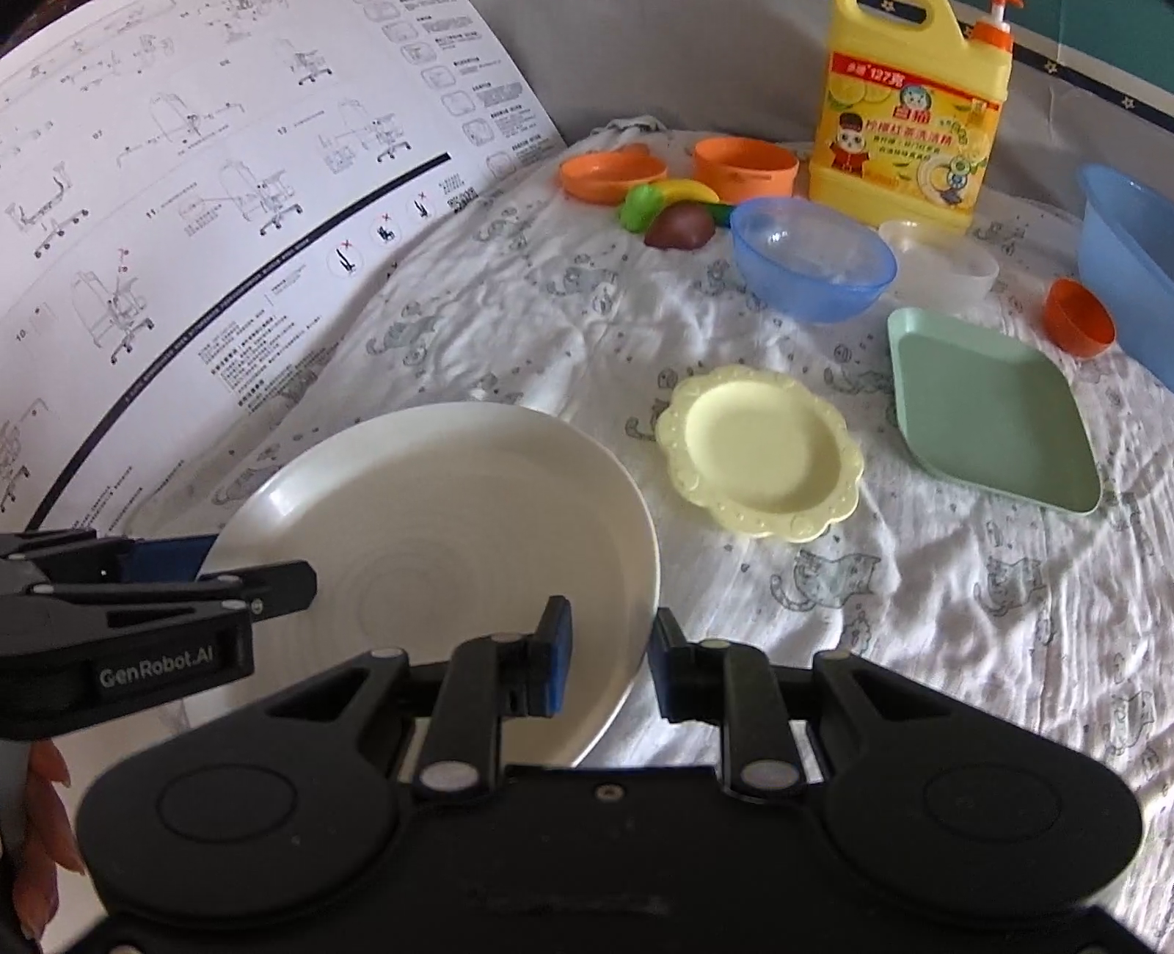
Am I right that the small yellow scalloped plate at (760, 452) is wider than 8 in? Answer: no
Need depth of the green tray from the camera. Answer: 10.3 in
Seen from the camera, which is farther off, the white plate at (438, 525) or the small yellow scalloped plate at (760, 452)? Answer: the small yellow scalloped plate
